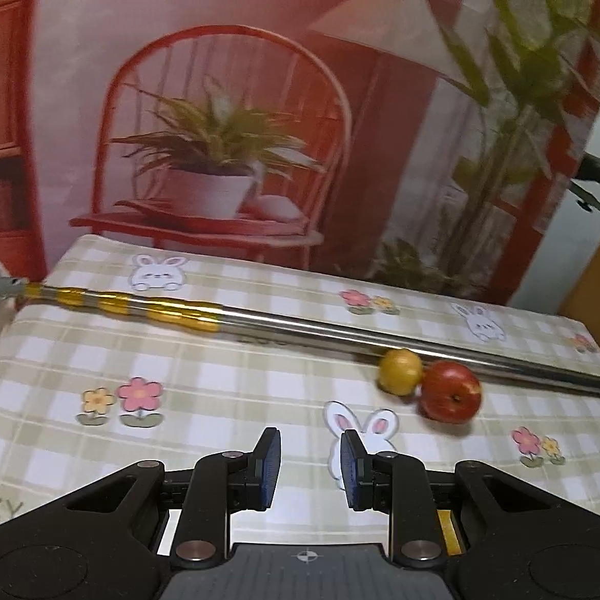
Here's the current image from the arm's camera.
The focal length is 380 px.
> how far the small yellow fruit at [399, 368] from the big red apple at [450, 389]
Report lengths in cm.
Estimated: 5.6 cm.
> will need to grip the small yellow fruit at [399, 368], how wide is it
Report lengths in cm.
It measures about 4.4 cm.
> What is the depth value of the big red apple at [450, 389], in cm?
That's 34.2 cm.
